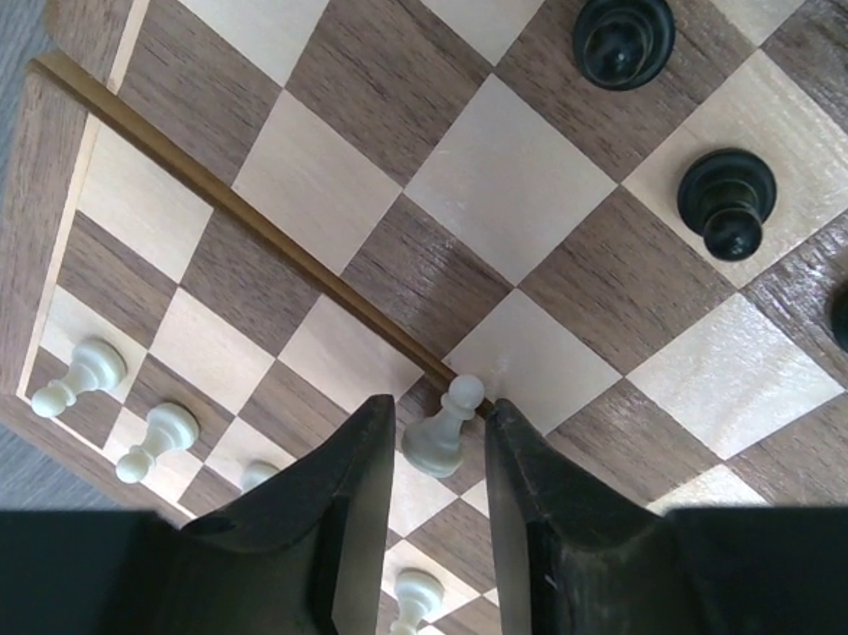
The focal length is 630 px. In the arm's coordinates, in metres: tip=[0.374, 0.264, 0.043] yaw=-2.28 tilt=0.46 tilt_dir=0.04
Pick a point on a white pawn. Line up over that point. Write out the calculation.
White pawn: at (432, 436)
Going straight down, the gripper lands at: (436, 411)
Error right in the picture ≈ -0.001 m
Error up in the picture ≈ -0.007 m
Picture right, in the arm's axes = (cos(yaw), sin(yaw)) = (cos(-2.28), sin(-2.28)) = (-0.651, -0.759)
Picture up, in the arm's axes = (-sin(yaw), cos(yaw)) = (0.759, -0.651)
Move = error right × picture right + error up × picture up = -0.001 × (-0.651, -0.759) + (-0.007) × (0.759, -0.651) = (-0.005, 0.005) m
Goal = tip + move = (0.374, 0.264) + (-0.005, 0.005) = (0.369, 0.269) m
Distance to move = √((-0.005)² + 0.005²) = 0.007 m
Lined up to begin with (within 0.02 m)? 0.007 < 0.02, so yes
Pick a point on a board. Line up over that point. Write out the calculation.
Board: at (386, 106)
Going straight down, the gripper lands at: (436, 411)
Error right in the picture ≈ -0.010 m
Error up in the picture ≈ 0.069 m
Picture right, in the arm's axes = (cos(yaw), sin(yaw)) = (cos(-2.28), sin(-2.28)) = (-0.651, -0.759)
Picture up, in the arm's axes = (-sin(yaw), cos(yaw)) = (0.759, -0.651)
Move = error right × picture right + error up × picture up = -0.010 × (-0.651, -0.759) + 0.069 × (0.759, -0.651) = (0.059, -0.037) m
Goal = tip + move = (0.374, 0.264) + (0.059, -0.037) = (0.433, 0.227) m
Distance to move = √(0.059² + (-0.037)²) = 0.070 m
Lined up to begin with (within 0.02 m)? 0.070 ≥ 0.02, so no
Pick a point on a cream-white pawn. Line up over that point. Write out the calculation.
Cream-white pawn: at (174, 429)
Going straight down, the gripper lands at: (436, 411)
Error right in the picture ≈ -0.081 m
Error up in the picture ≈ -0.024 m
Picture right, in the arm's axes = (cos(yaw), sin(yaw)) = (cos(-2.28), sin(-2.28)) = (-0.651, -0.759)
Picture up, in the arm's axes = (-sin(yaw), cos(yaw)) = (0.759, -0.651)
Move = error right × picture right + error up × picture up = -0.081 × (-0.651, -0.759) + (-0.024) × (0.759, -0.651) = (0.035, 0.077) m
Goal = tip + move = (0.374, 0.264) + (0.035, 0.077) = (0.409, 0.341) m
Distance to move = √(0.035² + 0.077²) = 0.085 m
Lined up to begin with (within 0.02 m)? 0.085 ≥ 0.02, so no
